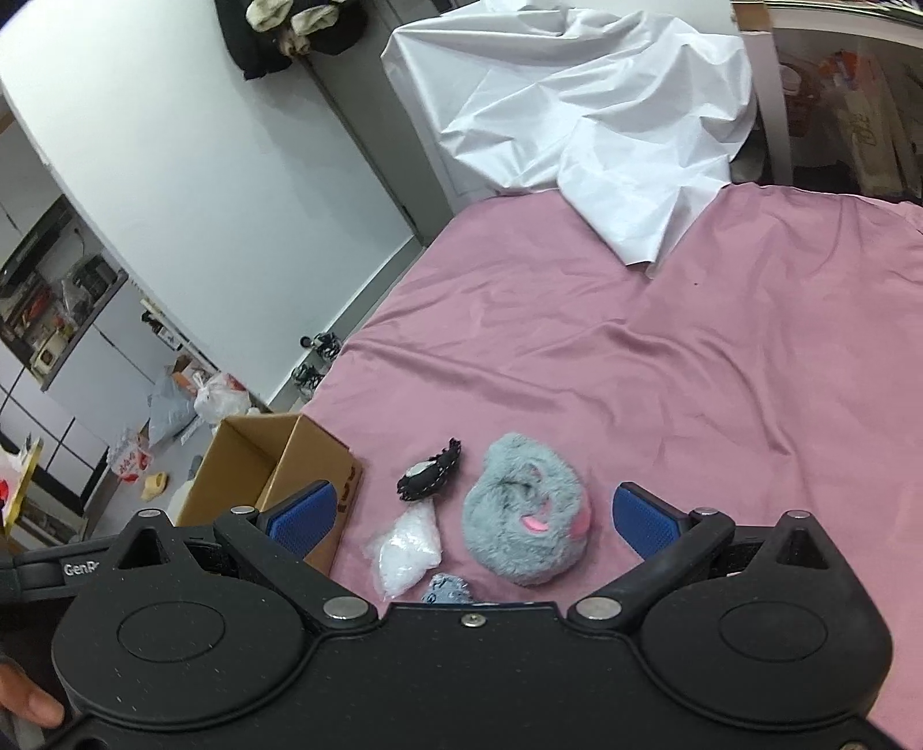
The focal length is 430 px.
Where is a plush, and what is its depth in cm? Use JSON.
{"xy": [528, 514], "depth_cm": 24.4}
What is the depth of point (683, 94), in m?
0.457
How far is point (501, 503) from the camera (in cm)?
25.0
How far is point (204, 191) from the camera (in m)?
1.066
